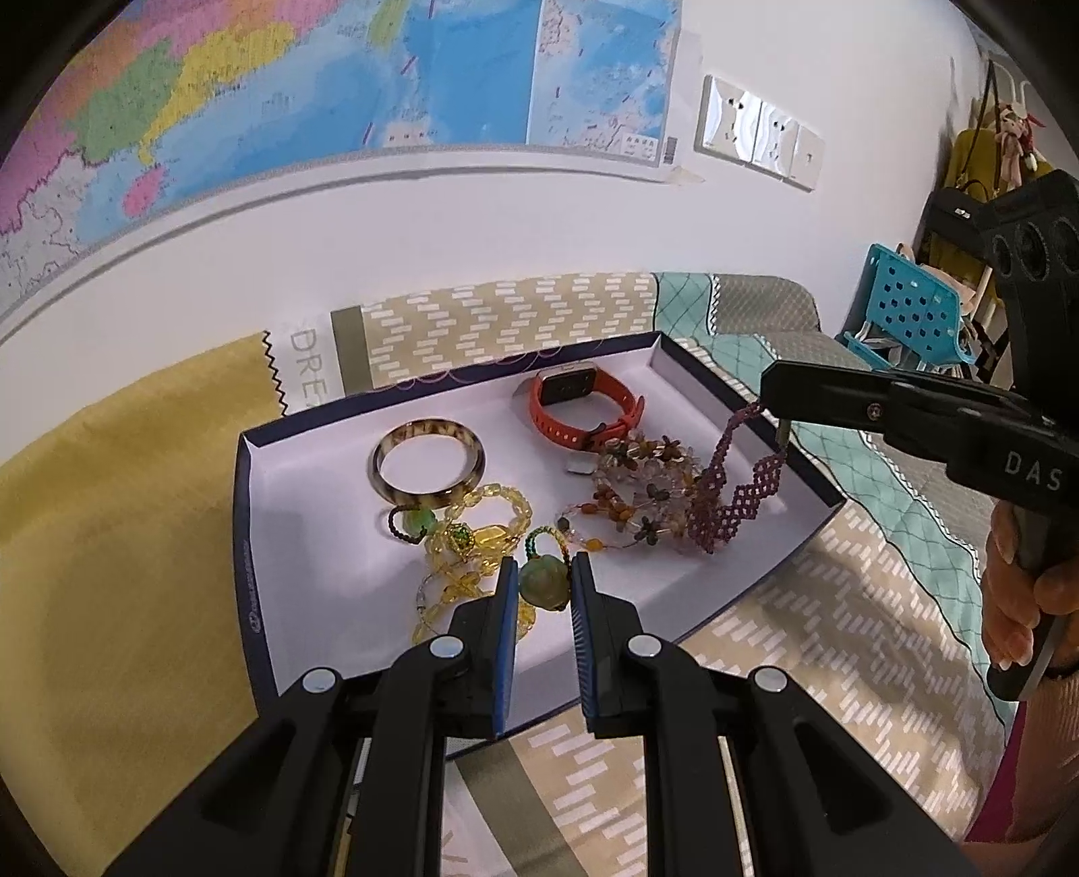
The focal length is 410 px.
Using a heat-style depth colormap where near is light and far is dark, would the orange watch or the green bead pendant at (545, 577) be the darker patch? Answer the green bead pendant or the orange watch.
the orange watch
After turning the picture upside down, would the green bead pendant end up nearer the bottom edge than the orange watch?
no
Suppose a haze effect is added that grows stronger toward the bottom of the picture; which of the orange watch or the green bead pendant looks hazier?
the green bead pendant
